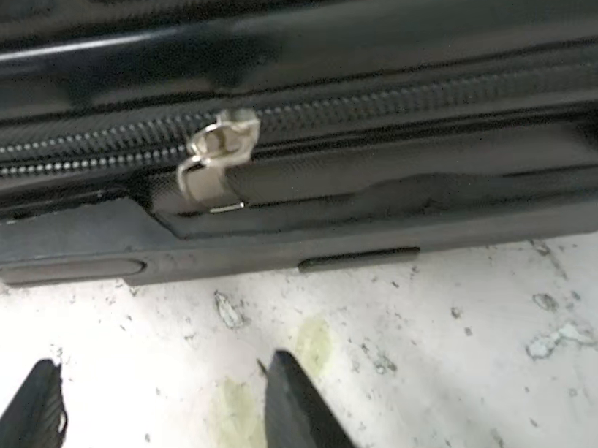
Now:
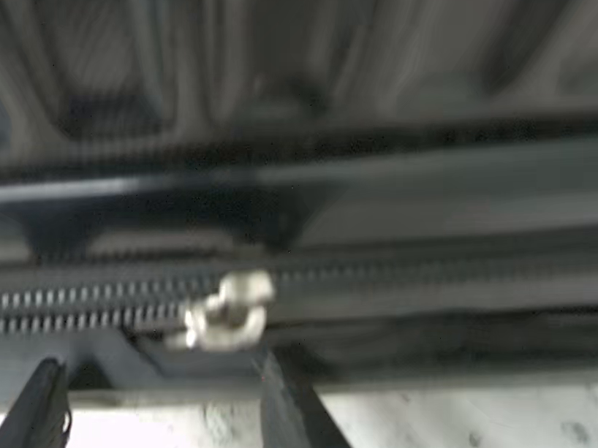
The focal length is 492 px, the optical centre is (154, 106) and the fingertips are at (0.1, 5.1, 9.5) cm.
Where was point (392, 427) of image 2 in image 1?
[380, 302]
